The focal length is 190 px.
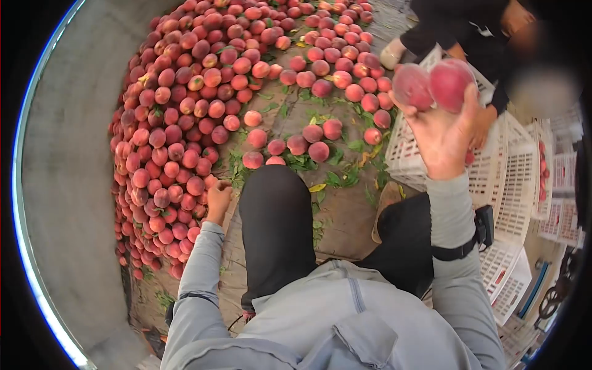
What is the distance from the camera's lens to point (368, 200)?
0.712 m

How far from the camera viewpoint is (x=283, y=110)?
710 mm

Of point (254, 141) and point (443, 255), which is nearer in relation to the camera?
point (443, 255)

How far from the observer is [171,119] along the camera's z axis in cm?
54.4

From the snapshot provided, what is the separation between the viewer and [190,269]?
314 mm

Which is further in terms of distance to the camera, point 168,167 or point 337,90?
point 337,90

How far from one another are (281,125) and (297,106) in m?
0.100

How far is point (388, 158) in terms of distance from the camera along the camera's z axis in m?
0.685

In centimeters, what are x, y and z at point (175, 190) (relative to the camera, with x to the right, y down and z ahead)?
(-47.5, 2.7, 59.7)

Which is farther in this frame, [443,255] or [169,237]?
[169,237]

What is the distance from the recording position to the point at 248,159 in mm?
670

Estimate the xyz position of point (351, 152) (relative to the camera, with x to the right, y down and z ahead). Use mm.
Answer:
(194, -118, 705)

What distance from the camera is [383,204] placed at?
68.0cm

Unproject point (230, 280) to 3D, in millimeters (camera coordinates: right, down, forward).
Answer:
(-320, 439, 731)

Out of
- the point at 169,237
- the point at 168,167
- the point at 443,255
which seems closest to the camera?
the point at 443,255

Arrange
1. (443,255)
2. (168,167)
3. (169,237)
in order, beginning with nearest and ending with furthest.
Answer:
1. (443,255)
2. (168,167)
3. (169,237)

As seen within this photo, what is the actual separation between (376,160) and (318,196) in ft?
0.893

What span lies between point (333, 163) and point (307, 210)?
1.207 ft

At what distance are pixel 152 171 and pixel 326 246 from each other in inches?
29.43

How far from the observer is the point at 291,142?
67.1 cm

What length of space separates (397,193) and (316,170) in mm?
334

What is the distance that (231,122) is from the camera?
0.678 m

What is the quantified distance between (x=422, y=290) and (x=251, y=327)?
0.342 m
